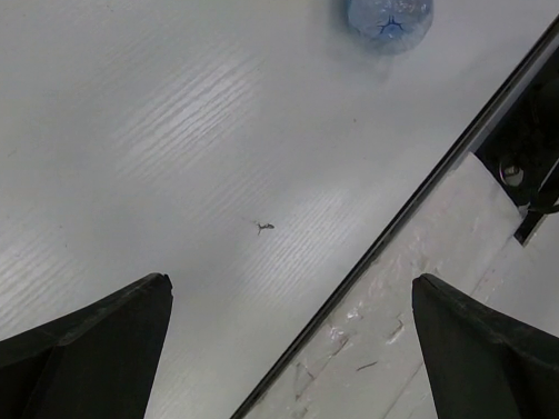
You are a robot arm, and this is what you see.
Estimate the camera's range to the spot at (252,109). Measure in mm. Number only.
324
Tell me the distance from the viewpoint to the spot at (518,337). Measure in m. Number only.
0.082
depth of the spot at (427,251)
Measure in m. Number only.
0.354
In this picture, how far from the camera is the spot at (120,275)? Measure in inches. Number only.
11.0
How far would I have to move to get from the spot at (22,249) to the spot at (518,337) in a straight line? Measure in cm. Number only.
26.8
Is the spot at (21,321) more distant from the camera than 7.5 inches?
Yes.
